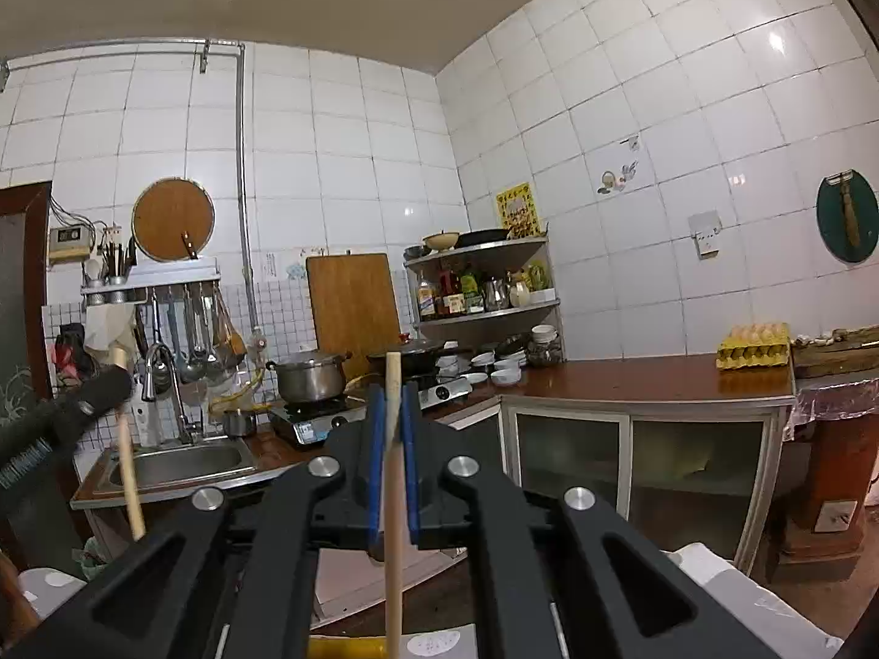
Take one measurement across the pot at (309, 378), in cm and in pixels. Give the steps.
Physical size ≈ 17.4 cm
Edges: (307, 351), (314, 402)
Size in the image = √((314 − 307)² + (402 − 351)²) = 51 px
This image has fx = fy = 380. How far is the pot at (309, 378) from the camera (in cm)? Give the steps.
Depth = focal length × physical size ÷ size in the image = 380 × 17.4 ÷ 51 = 129.6 cm
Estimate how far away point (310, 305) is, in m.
1.676
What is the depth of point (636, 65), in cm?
120.2
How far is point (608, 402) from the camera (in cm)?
101.6
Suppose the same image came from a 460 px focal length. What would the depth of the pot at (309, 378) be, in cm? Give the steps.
Depth = focal length × physical size ÷ size in the image = 460 × 17.4 ÷ 51 = 156.9 cm
